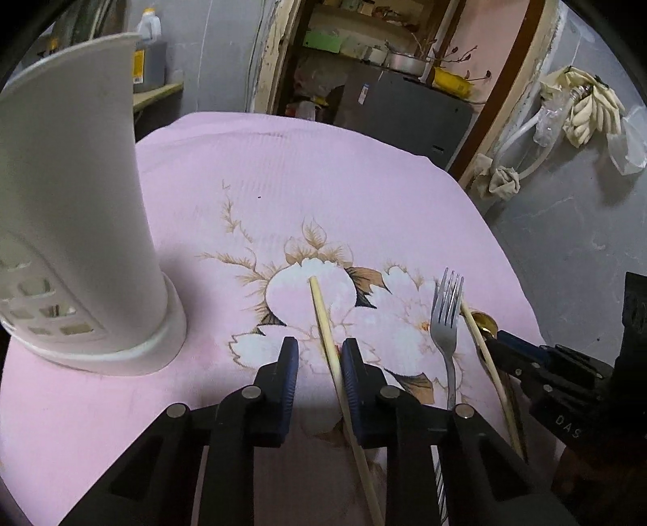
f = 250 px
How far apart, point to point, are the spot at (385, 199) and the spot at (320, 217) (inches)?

3.4 inches.

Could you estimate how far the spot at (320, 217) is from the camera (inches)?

7.5 inches.

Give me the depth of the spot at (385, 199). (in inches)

9.2 inches.

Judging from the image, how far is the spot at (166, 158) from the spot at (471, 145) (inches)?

35.6 inches.

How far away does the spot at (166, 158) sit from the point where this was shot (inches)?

7.3 inches.

